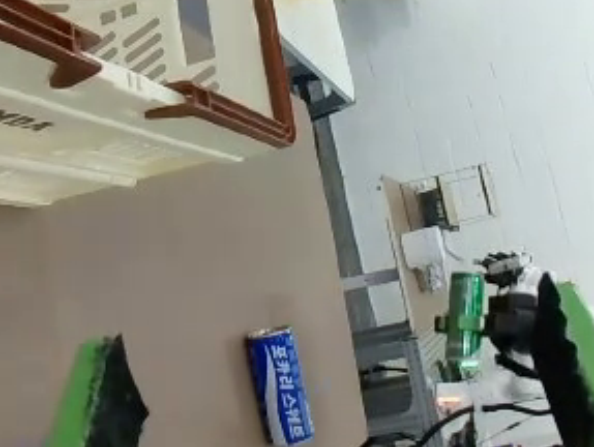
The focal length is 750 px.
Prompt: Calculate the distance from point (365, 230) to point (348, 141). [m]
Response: 0.64

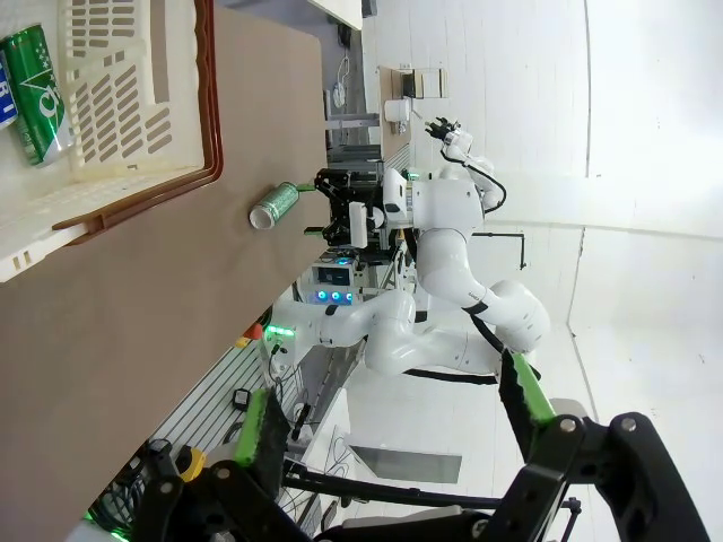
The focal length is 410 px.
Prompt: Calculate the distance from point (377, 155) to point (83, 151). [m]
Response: 2.79

